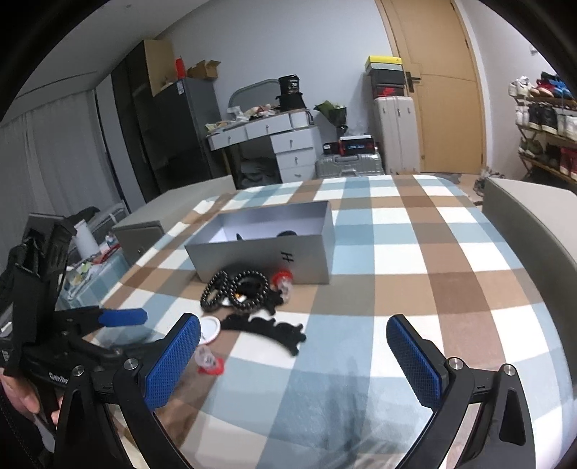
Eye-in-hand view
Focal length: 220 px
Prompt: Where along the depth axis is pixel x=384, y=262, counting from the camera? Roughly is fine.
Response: Roughly 26cm

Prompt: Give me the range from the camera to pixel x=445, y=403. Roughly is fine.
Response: Roughly 4cm

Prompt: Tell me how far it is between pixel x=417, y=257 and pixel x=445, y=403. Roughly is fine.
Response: Roughly 24cm

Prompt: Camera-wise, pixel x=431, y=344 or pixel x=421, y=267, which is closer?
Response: Pixel x=431, y=344

